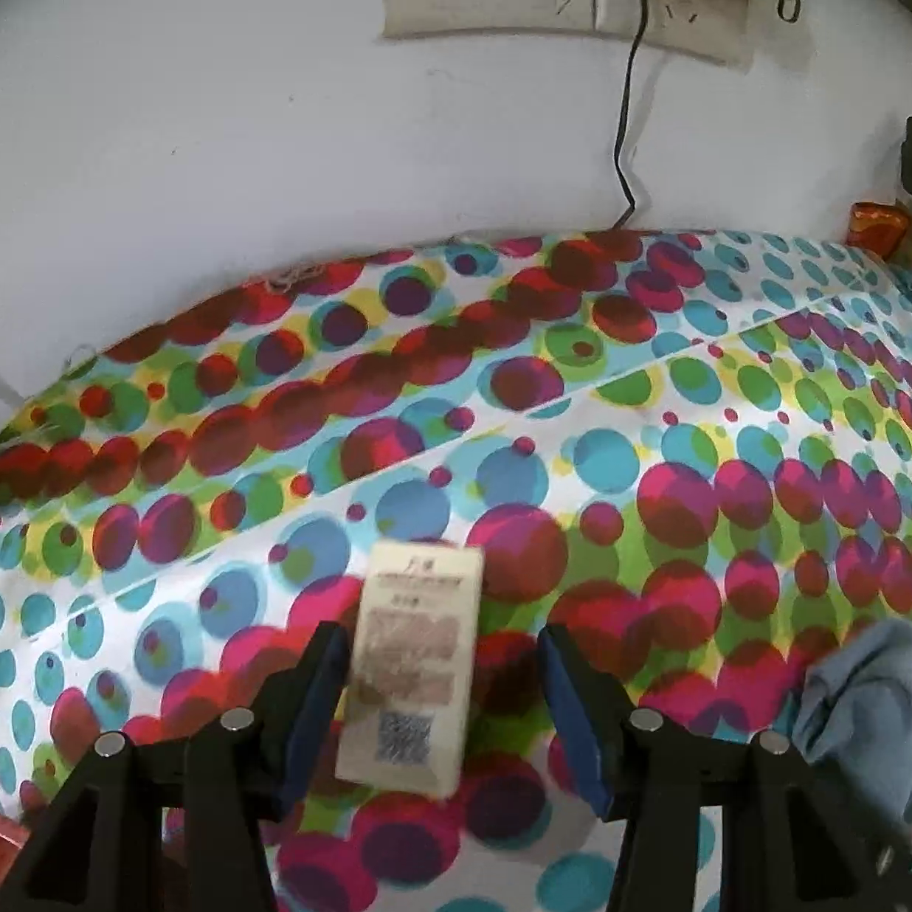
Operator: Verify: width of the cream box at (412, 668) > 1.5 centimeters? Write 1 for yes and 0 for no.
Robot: 1
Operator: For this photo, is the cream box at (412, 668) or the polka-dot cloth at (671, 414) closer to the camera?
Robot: The cream box is closer to the camera.
